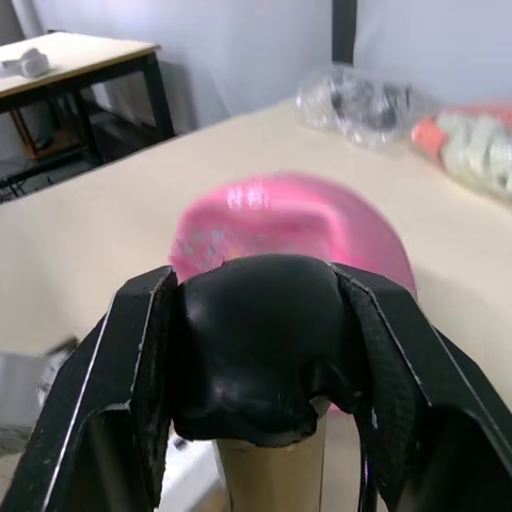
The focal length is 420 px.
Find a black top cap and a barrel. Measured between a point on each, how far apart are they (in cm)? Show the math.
Black top cap: at (257, 338), depth ≈ 7.3 cm
Barrel: at (269, 480), depth ≈ 9.1 cm
Difference across the image ≈ 3.5 cm
Depth difference = 9.1 − 7.3 = 1.8 cm
Total distance = √(difference across the image² + depth difference²) = √(3.5² + 1.8²) = 3.9 cm
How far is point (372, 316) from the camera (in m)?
0.072
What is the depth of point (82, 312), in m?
0.443
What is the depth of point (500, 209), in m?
0.461
